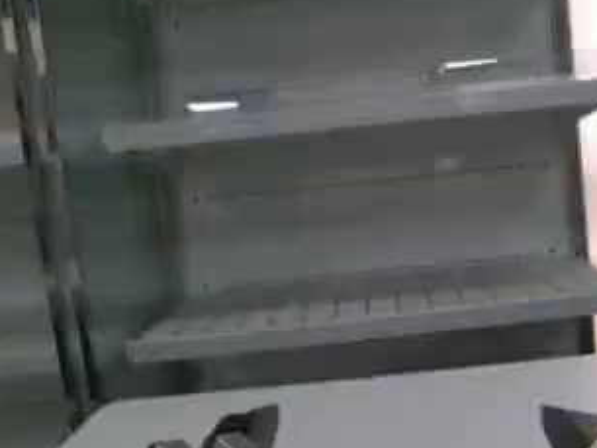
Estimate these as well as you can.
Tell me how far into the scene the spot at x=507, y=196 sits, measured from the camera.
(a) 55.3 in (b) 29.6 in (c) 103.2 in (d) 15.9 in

a

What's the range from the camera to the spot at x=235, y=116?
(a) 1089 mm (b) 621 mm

a

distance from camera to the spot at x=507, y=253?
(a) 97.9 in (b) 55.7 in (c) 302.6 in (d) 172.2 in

b

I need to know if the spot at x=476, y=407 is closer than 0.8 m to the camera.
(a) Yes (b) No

a

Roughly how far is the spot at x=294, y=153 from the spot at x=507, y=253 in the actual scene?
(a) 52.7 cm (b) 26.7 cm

a

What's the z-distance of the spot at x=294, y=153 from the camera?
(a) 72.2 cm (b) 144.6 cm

b

